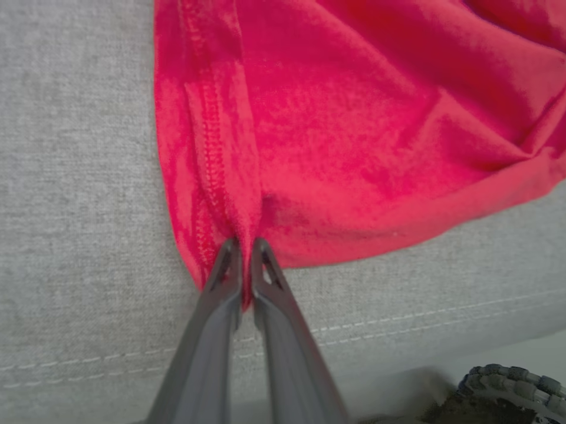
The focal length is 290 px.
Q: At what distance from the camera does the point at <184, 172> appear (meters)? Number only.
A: 0.104
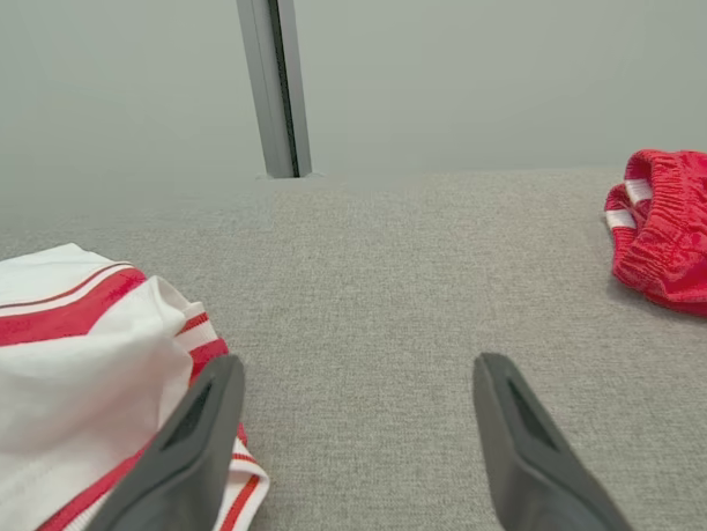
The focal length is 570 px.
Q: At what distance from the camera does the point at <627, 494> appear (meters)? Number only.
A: 0.189
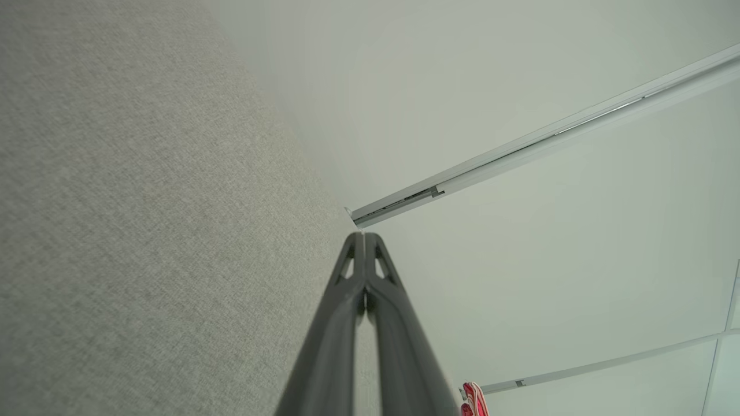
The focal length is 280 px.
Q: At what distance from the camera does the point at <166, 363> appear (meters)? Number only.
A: 0.139
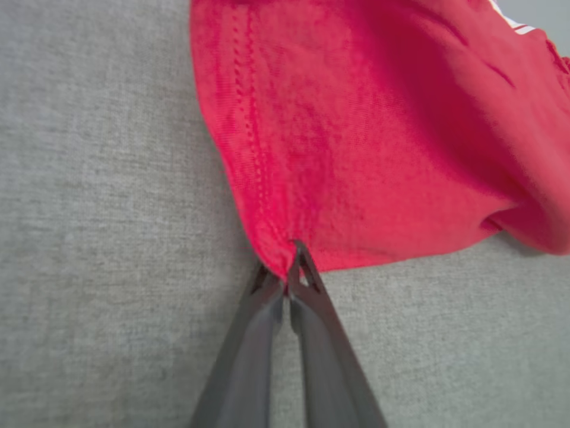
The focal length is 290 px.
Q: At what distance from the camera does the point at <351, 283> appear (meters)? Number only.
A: 0.110
